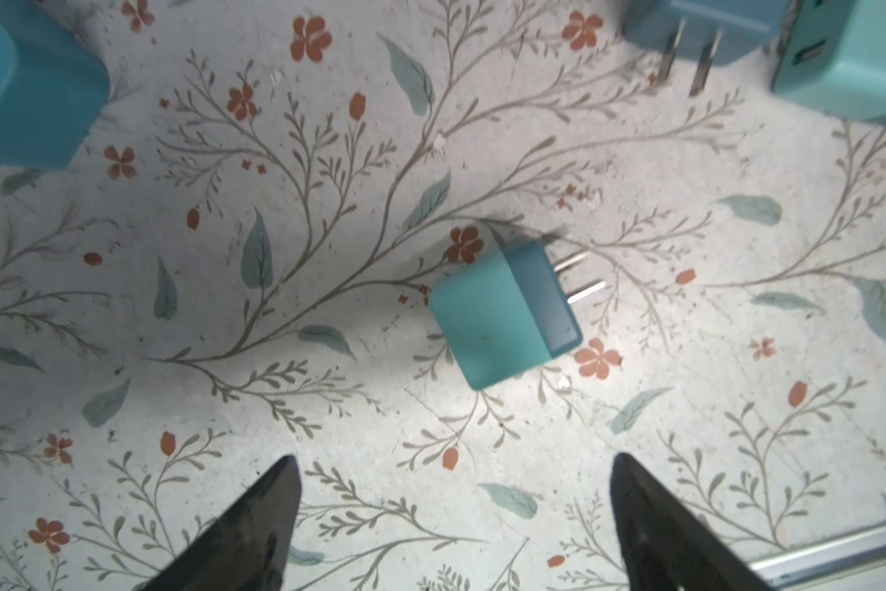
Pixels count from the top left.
<question>Seen from the wrist camera, is moving the round blue socket block at pixel <501, 311> toward the small blue socket block at pixel <876, 53> a move to the right or to the left?</question>
<answer>Right.</answer>
<question>To reach the round blue socket block at pixel <501, 311> in this image, which way should the small blue socket block at pixel <876, 53> go vertically?</question>
<answer>Down.</answer>
